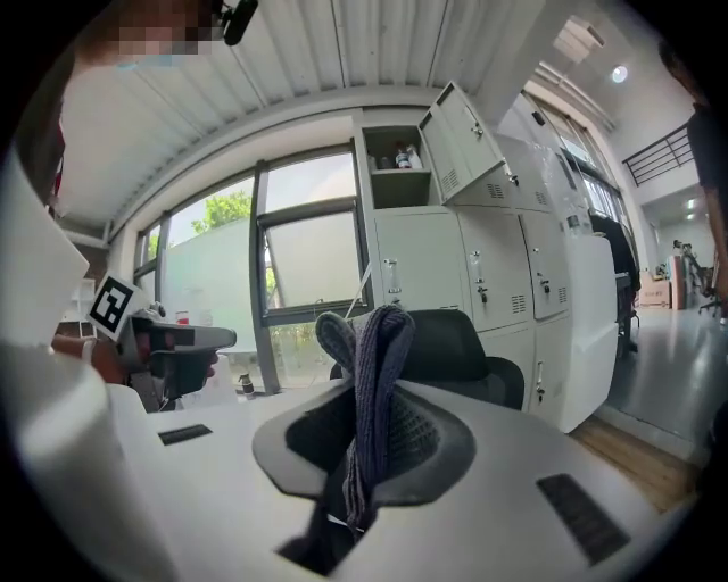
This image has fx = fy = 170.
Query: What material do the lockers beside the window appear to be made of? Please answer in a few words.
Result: Painted metal
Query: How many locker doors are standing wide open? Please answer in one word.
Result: One
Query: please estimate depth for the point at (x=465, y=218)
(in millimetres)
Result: approx. 555 millimetres
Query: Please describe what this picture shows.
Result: A wide-angle view from a gripper shows a folded, ribbed textile held between its dark jaws, with a black chair, pale lockers and large windows in the room beyond.
